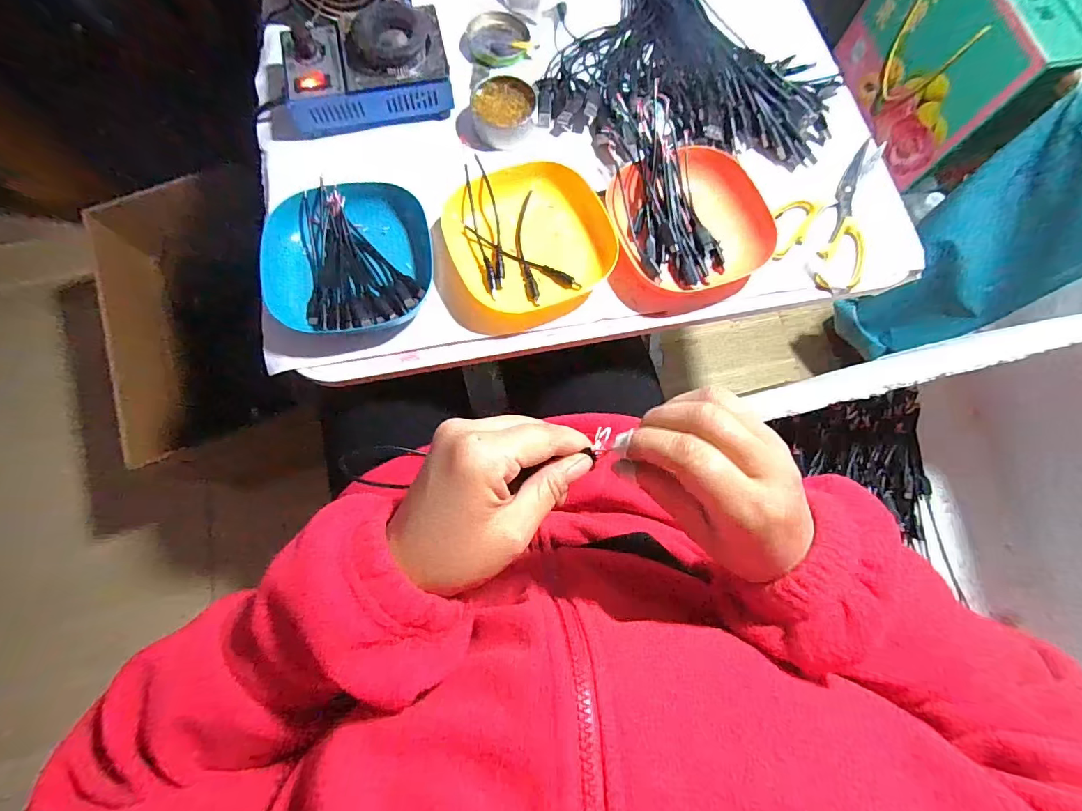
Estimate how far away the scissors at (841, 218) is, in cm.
44.3
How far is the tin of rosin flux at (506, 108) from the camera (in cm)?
45.6
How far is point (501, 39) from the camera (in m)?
0.484
